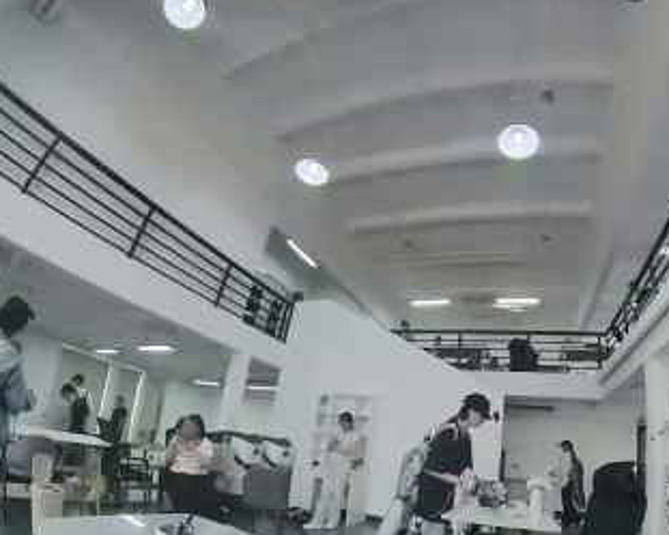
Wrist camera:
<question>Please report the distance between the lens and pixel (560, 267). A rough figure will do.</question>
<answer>about 6.3 m</answer>
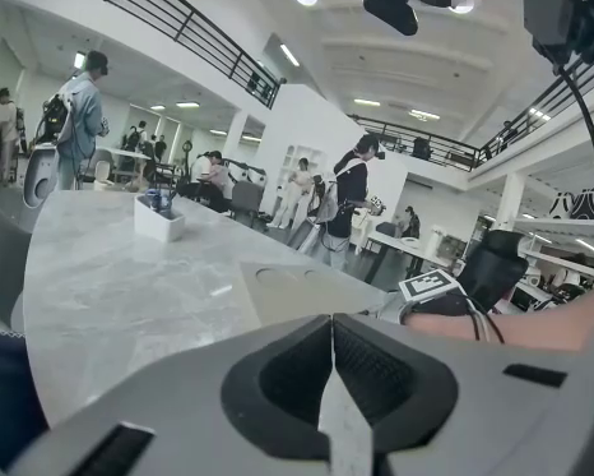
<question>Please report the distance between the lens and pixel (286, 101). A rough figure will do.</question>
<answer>about 4.3 m</answer>
